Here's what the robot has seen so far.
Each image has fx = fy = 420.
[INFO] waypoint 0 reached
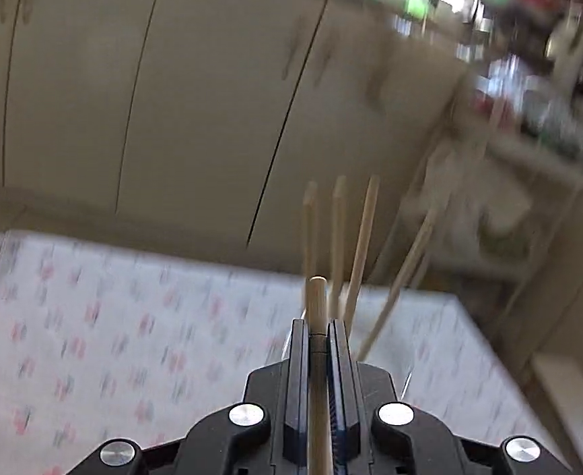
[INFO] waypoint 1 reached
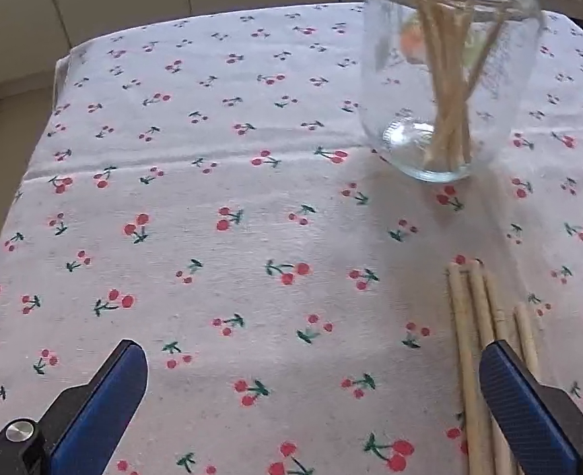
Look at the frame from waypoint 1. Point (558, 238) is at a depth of 18.5 cm.
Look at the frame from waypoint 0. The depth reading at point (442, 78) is 78.5 cm.
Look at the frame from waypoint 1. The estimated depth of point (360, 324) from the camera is 16.7 cm.
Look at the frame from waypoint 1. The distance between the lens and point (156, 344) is 16.3 cm.
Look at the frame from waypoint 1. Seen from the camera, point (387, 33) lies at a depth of 16.1 cm.
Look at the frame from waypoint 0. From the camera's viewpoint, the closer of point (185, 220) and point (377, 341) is point (377, 341).
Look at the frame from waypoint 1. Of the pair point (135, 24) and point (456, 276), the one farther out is point (135, 24).
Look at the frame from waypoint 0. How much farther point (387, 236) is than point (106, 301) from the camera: 73.6 cm.
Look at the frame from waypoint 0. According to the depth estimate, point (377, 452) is 7.1 cm from the camera.
